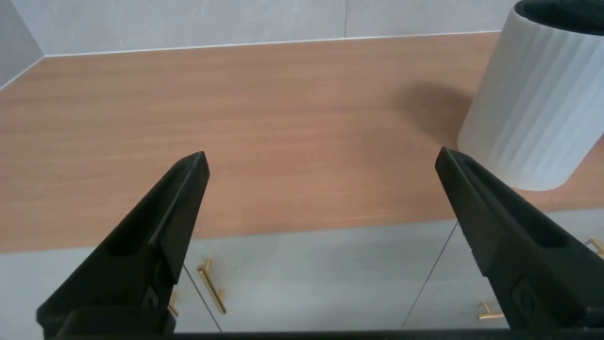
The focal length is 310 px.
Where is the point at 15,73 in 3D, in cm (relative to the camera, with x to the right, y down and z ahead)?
(-67.3, -23.2, 70.3)

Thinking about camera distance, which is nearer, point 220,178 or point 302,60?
point 220,178

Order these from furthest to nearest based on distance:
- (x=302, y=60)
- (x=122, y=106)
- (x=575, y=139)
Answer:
(x=302, y=60) > (x=122, y=106) > (x=575, y=139)

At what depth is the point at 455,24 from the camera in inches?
32.25

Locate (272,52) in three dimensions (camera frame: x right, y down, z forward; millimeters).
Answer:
(-77, -302, 767)

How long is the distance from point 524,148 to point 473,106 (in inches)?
3.66

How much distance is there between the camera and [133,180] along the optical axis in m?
0.442

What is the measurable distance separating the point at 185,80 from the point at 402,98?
459 millimetres

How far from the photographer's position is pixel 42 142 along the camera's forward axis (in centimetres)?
51.5

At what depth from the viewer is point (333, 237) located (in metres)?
0.405

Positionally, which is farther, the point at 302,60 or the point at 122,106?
the point at 302,60

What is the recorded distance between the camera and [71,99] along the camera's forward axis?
0.617 meters

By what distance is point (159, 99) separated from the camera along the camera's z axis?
0.606m

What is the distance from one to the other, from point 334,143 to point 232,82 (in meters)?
0.294

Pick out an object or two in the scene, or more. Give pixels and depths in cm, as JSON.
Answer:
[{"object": "holder", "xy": [542, 94], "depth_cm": 33.5}]

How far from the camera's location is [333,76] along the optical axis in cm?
66.7

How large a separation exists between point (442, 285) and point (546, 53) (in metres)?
0.451

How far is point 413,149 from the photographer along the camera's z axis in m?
0.480
